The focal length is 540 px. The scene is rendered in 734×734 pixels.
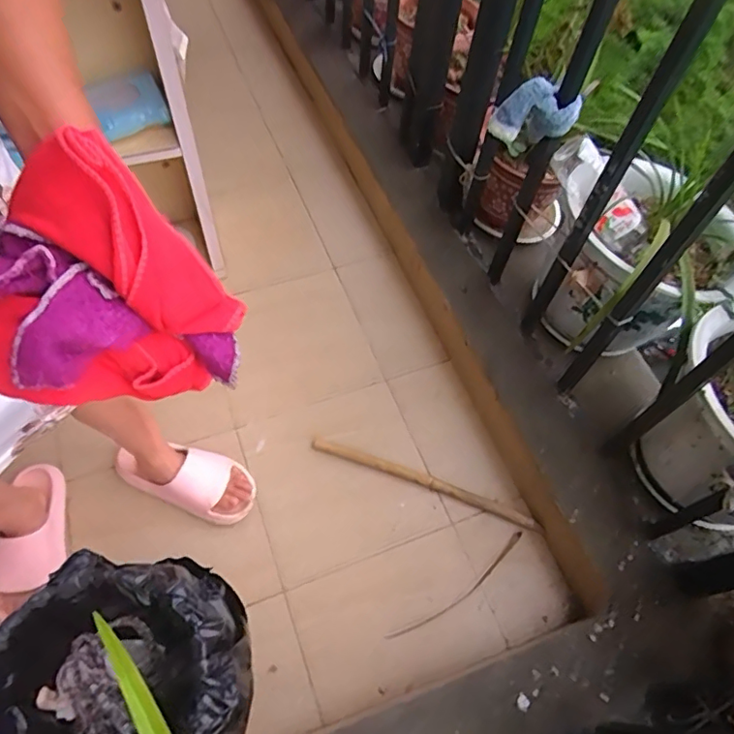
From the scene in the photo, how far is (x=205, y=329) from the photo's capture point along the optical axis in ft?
1.241

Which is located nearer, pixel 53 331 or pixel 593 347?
pixel 53 331

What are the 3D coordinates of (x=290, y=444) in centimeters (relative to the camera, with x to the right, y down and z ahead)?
(-14.0, 14.1, 97.7)

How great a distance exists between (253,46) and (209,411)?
119.8 centimetres

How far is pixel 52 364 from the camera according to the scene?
1.063ft

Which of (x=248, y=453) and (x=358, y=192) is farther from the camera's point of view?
(x=358, y=192)

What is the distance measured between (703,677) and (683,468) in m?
0.264

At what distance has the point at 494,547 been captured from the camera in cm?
91.3

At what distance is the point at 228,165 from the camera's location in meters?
1.413

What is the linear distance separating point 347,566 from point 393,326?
489 millimetres

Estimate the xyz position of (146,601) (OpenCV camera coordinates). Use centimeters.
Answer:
(-25.1, 26.7, 61.3)

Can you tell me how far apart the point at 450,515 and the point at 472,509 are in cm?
3.8

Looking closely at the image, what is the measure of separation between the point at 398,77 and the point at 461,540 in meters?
1.013

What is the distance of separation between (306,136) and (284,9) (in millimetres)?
510

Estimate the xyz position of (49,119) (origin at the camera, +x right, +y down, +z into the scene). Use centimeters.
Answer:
(-20.4, -15.9, 34.6)

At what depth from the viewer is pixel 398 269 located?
1.186 metres

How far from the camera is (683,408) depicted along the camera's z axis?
71.5cm

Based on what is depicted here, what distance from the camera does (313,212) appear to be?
127.7 centimetres

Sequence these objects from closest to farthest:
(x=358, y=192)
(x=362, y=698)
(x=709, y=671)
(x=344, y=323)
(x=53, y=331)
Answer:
(x=53, y=331) < (x=709, y=671) < (x=362, y=698) < (x=344, y=323) < (x=358, y=192)

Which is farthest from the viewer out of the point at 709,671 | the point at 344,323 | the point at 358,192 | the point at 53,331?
the point at 358,192

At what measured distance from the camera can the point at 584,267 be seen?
831mm

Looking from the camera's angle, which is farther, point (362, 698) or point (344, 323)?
point (344, 323)

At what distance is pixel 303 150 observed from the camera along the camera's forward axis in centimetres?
139.9
